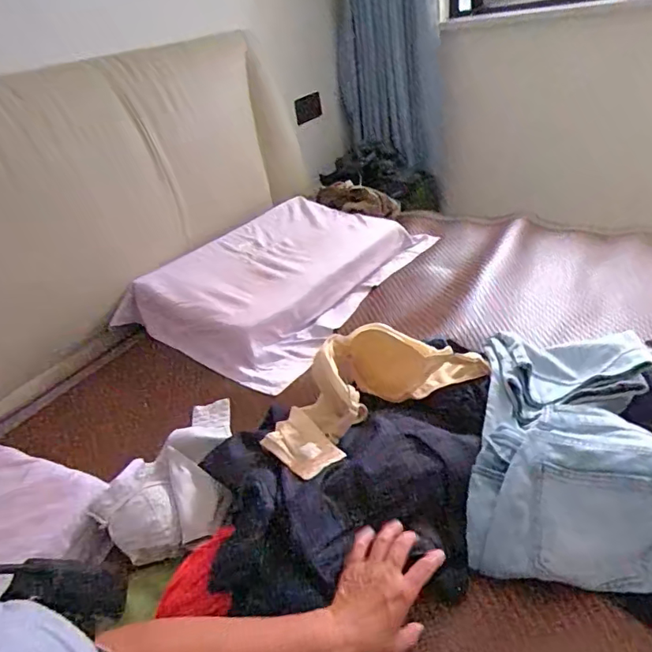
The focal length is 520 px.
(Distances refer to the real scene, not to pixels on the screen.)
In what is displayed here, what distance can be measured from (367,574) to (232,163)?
118.1 cm

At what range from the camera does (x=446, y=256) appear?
1.333 m

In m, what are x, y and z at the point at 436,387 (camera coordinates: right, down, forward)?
(0.171, 0.096, 0.801)

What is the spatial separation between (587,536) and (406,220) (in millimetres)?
1055

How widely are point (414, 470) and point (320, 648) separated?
25.9cm

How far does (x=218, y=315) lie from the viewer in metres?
1.058

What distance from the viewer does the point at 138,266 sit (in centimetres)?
158.3

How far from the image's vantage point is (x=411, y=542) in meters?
0.546

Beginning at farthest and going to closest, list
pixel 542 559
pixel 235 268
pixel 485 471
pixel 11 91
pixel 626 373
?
pixel 235 268, pixel 11 91, pixel 626 373, pixel 485 471, pixel 542 559

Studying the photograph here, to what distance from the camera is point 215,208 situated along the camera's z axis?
1.524 metres

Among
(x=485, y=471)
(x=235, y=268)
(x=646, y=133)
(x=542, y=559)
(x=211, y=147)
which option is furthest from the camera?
(x=646, y=133)

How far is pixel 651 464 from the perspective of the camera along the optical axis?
567mm

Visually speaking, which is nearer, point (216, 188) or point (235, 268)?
point (235, 268)

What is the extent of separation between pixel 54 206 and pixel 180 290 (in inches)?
19.98

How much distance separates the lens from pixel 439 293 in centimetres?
117.5

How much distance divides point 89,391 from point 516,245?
1.024 m

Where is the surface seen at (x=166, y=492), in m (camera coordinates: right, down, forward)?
(-0.216, 0.225, 0.698)

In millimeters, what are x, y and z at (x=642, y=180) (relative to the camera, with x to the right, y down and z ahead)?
(1272, -586, 2077)

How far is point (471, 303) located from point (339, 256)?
327 mm

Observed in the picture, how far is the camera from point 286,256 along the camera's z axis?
4.223 ft

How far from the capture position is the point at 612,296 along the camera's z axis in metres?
1.101

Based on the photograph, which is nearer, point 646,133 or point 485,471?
point 485,471

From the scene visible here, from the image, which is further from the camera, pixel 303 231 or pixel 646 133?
pixel 646 133
